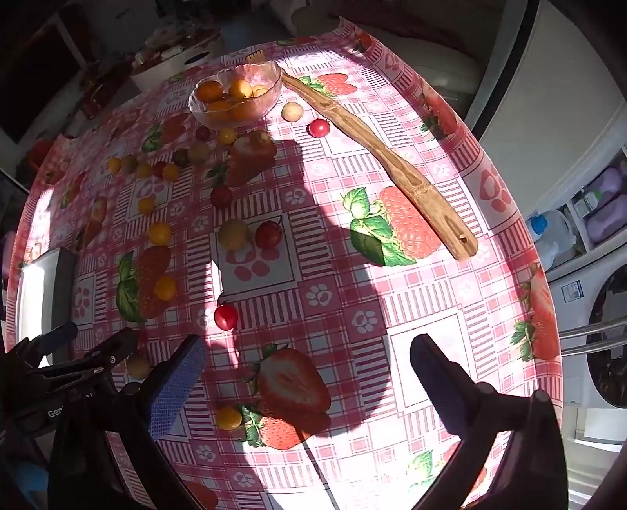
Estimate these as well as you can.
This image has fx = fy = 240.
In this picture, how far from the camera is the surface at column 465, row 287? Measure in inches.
6.9 inches

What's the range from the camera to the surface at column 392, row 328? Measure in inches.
6.8 inches

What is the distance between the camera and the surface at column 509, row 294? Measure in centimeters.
16.2 centimeters

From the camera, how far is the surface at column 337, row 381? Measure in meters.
0.165 meters

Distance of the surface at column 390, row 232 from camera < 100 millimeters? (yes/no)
no

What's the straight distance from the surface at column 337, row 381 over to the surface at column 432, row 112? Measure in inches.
11.6 inches

